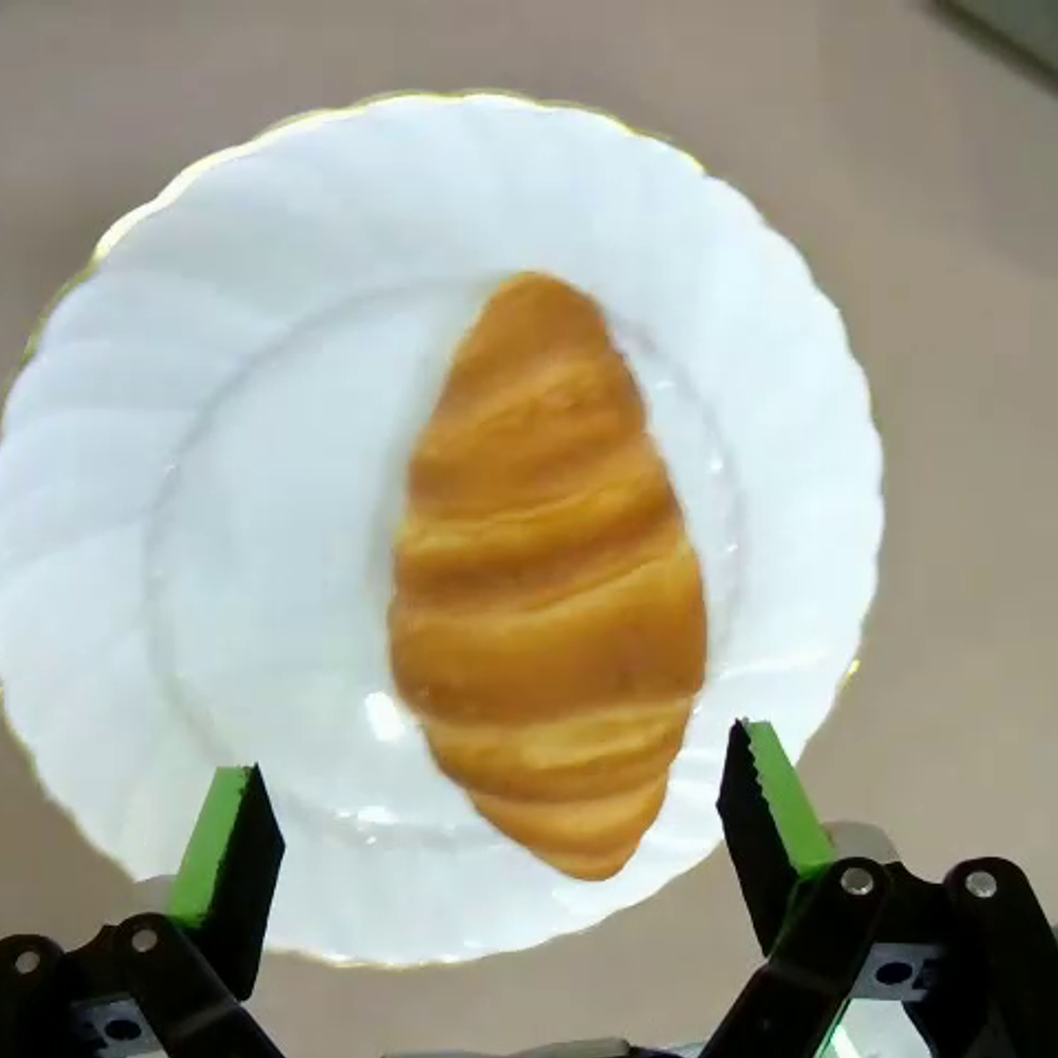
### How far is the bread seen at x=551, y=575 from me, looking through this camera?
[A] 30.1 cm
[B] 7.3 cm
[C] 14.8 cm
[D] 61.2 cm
C

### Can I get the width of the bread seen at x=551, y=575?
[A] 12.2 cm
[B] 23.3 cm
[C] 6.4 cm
C

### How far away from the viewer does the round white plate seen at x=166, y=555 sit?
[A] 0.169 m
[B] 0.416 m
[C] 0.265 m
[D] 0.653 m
A

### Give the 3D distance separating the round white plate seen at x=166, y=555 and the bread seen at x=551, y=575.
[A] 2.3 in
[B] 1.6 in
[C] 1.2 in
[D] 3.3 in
D

